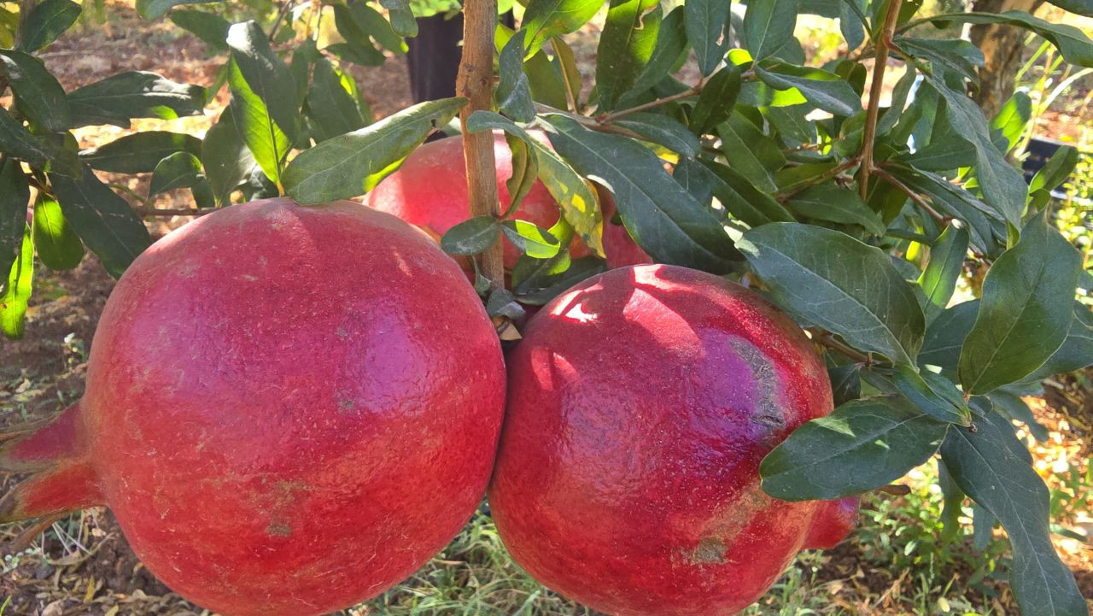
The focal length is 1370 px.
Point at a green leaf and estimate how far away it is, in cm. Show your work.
Position in the image: (646, 196)
Edges: (550, 115), (727, 270)
Apparent span = √((727 − 550)² + (270 − 115)²) = 235 px
Real span ≈ 6.0 cm
Distance = focal length × real span ÷ apparent span = 1370 × 6.0 ÷ 235 = 35.0 cm
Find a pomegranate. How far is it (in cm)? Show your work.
Position in the image: (447, 193)
Edges: (383, 179), (587, 248)
Apparent span = √((587 − 383)² + (248 − 179)²) = 215 px
Real span ≈ 6.3 cm
Distance = focal length × real span ÷ apparent span = 1370 × 6.3 ÷ 215 = 40.1 cm
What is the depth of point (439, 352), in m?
0.32
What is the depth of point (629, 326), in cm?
33.9
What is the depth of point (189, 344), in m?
0.31
